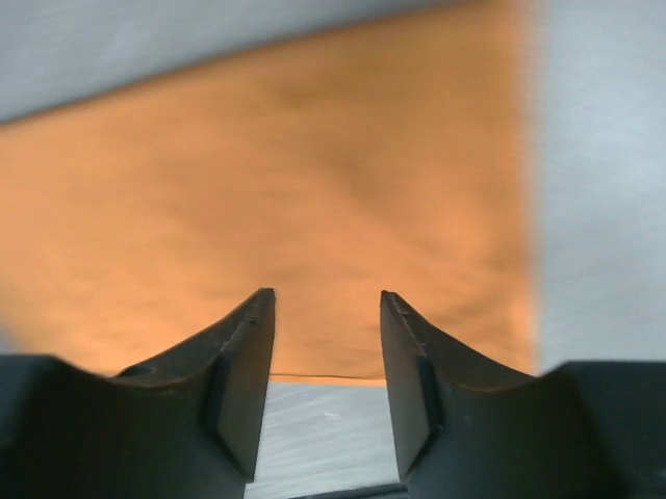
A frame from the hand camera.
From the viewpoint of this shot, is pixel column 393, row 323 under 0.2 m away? Yes
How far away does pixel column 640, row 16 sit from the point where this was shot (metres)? Its depth is about 0.159 m.
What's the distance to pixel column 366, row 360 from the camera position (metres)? Close to 0.298 m.
